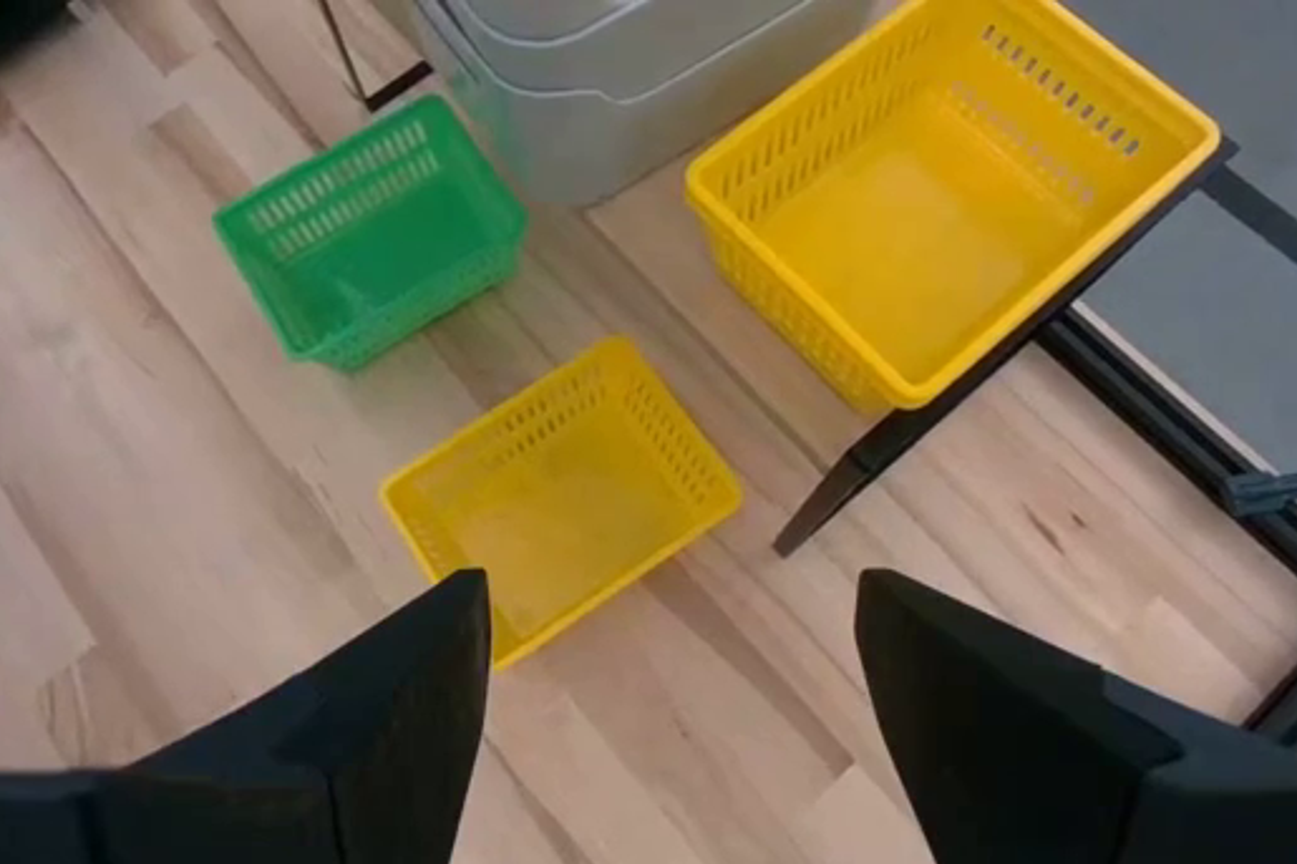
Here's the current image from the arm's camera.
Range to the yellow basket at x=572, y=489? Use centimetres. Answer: I'd say 46.9 centimetres.
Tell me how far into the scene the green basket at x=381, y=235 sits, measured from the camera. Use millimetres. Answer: It's 522 millimetres away.
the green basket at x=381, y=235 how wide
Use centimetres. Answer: I'd say 15.6 centimetres.
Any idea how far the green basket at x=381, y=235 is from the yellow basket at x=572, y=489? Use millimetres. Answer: Roughly 211 millimetres in a straight line.
